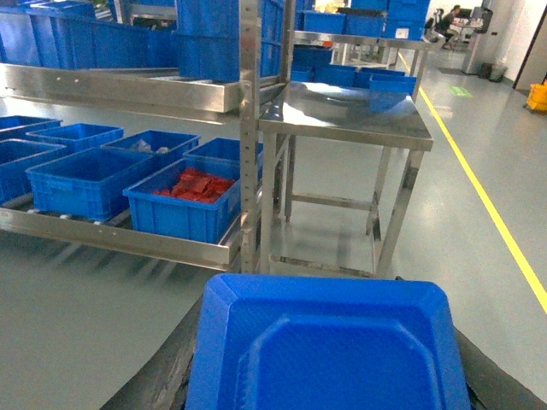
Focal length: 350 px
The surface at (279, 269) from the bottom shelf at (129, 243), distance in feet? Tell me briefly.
I get 2.3ft.

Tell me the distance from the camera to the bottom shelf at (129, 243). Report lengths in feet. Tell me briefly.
4.2ft, roughly.

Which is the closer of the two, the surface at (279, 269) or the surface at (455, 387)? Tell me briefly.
the surface at (455, 387)

